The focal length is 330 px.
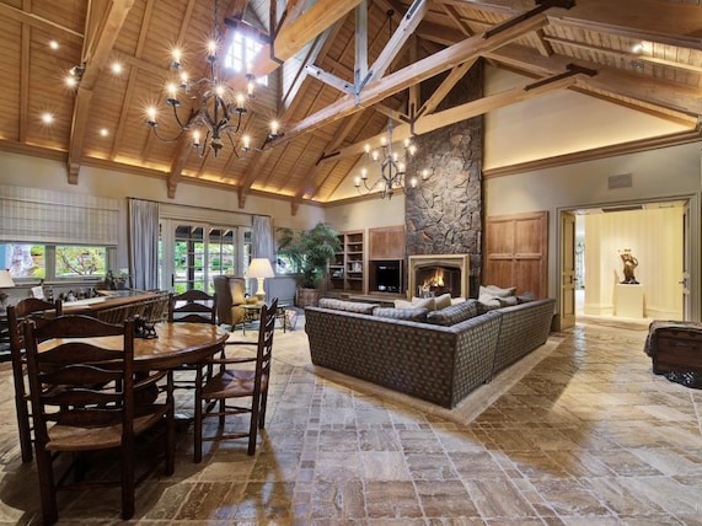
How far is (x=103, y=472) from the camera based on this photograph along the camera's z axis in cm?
198

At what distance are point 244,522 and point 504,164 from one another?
7333mm

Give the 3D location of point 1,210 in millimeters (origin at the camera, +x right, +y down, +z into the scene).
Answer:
(-5708, -850, 5193)

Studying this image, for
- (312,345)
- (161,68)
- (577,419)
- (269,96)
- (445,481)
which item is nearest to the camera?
(445,481)

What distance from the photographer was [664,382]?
363cm

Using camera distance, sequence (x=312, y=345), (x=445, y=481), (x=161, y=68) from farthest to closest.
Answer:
(x=161, y=68) → (x=312, y=345) → (x=445, y=481)

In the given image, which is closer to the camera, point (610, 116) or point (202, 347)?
point (202, 347)

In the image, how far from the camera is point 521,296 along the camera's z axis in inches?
191

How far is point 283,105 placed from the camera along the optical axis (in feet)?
23.7

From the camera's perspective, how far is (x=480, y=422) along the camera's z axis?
2708 mm

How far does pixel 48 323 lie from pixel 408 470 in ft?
7.18

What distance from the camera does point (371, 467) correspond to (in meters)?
2.09

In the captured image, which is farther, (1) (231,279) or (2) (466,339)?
(1) (231,279)

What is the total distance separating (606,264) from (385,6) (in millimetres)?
7936

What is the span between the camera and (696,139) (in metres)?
5.00

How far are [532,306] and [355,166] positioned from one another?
273 inches

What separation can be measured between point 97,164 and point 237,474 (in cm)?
685

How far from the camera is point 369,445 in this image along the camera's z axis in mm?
2339

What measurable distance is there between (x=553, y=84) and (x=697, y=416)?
4.75 metres

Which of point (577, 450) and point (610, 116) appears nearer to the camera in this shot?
point (577, 450)

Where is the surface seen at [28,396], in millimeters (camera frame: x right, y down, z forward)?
(-1580, 654, 1561)

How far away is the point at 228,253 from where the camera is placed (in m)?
8.43

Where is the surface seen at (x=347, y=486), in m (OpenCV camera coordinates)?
(-0.03, 1.31, 1.92)
